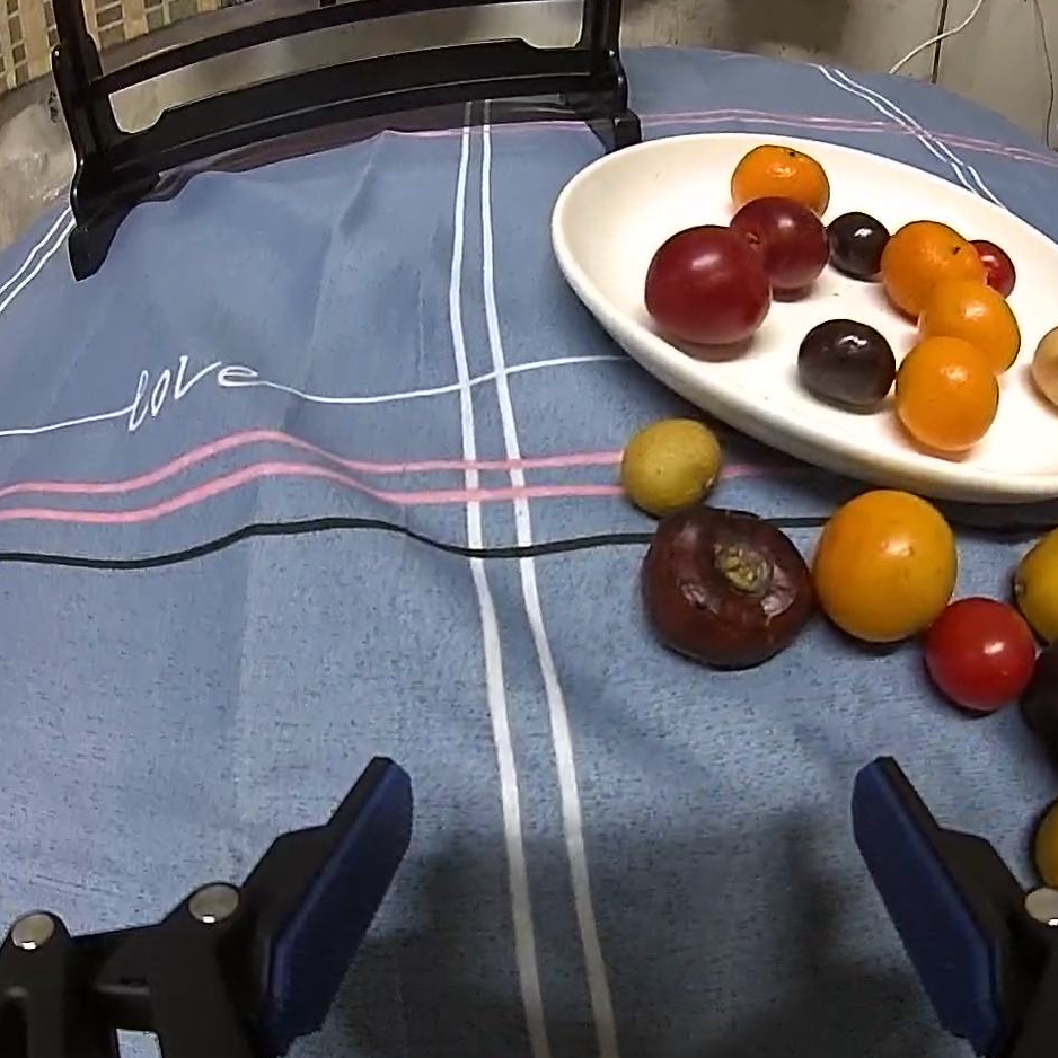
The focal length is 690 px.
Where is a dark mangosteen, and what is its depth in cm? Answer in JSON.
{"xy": [723, 584], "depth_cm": 15.9}
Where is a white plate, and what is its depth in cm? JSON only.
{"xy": [618, 235], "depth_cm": 25.6}
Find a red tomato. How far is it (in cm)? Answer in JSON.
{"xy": [979, 651], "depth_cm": 14.8}
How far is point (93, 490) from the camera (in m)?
0.18
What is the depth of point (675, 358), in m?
0.18
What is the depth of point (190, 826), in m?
0.13
